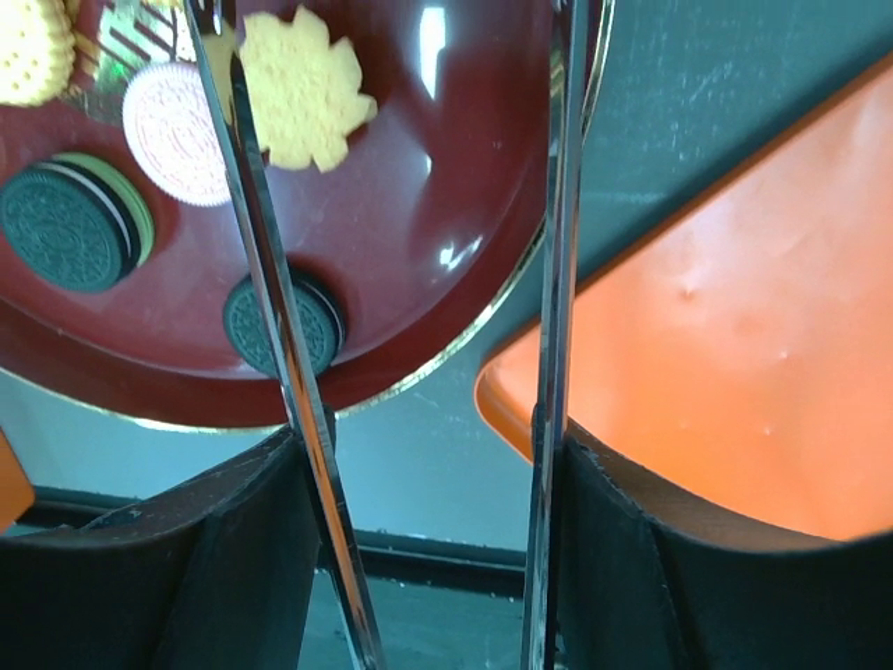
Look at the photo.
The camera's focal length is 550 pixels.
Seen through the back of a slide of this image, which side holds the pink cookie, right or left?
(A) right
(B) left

(A)

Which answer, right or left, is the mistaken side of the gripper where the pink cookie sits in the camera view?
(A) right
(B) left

(A)

